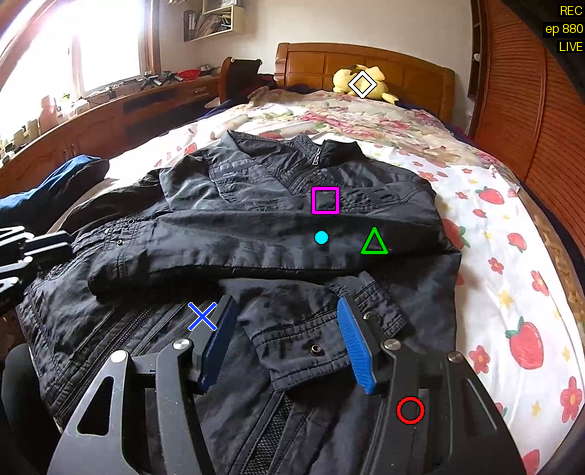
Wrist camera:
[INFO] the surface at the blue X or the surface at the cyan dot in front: surface at the blue X
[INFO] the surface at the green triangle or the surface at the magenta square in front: surface at the green triangle
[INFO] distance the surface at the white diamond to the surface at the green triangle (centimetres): 147.0
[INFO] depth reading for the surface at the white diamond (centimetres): 115.0
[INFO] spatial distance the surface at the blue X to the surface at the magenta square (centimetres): 23.2
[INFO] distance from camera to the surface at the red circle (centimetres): 4.3
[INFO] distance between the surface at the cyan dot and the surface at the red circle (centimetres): 18.7
